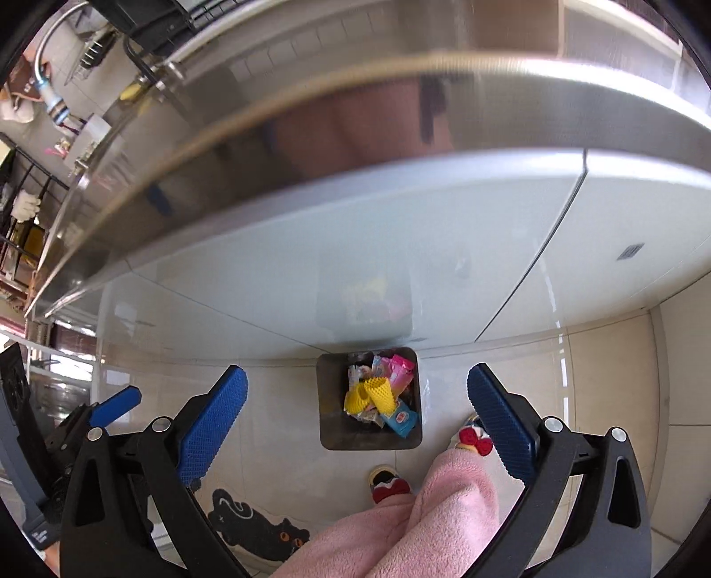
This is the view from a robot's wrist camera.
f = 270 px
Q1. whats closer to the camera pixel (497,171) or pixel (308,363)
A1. Pixel (497,171).

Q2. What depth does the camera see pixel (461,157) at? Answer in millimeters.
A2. Around 100 millimeters.

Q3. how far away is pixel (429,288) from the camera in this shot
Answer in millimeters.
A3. Around 294 millimeters.

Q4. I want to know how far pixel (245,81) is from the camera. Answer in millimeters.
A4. Around 96 millimeters.

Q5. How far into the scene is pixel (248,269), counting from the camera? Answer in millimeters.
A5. Around 225 millimeters.

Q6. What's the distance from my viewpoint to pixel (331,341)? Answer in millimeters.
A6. Around 563 millimeters.

